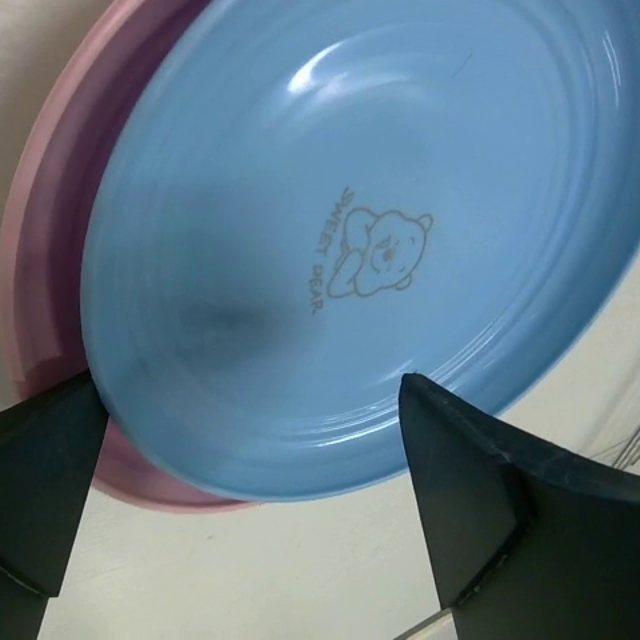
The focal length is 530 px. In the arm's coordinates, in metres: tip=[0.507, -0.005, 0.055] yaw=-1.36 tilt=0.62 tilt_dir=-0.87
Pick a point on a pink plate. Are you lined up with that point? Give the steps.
Pink plate: pixel (95, 94)
Going straight down, the gripper lands at: (214, 342)
Error right in the image ≈ -0.023 m
Error up in the image ≈ 0.077 m
Image right, in the arm's axes = (cos(yaw), sin(yaw)) = (cos(-1.36), sin(-1.36)) = (0.209, -0.978)
Image up, in the arm's axes = (-sin(yaw), cos(yaw)) = (0.978, 0.209)
Move = error right × image right + error up × image up = -0.023 × (0.209, -0.978) + 0.077 × (0.978, 0.209) = (0.070, 0.039) m
Target = tip + move = (0.507, -0.005) + (0.070, 0.039) = (0.577, 0.034) m
Distance to move = √(0.070² + 0.039²) = 0.080 m
Lined up (within 0.02 m)? 0.080 ≥ 0.02, so no
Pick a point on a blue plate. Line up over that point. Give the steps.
Blue plate: pixel (358, 194)
Going straight down, the gripper lands at: (214, 342)
Error right in the image ≈ 0.052 m
Error up in the image ≈ 0.039 m
Image right, in the arm's axes = (cos(yaw), sin(yaw)) = (cos(-1.36), sin(-1.36)) = (0.209, -0.978)
Image up, in the arm's axes = (-sin(yaw), cos(yaw)) = (0.978, 0.209)
Move = error right × image right + error up × image up = 0.052 × (0.209, -0.978) + 0.039 × (0.978, 0.209) = (0.049, -0.043) m
Target = tip + move = (0.507, -0.005) + (0.049, -0.043) = (0.556, -0.048) m
Distance to move = √(0.049² + (-0.043)²) = 0.065 m
Already lined up (within 0.02 m)? 0.065 ≥ 0.02, so no
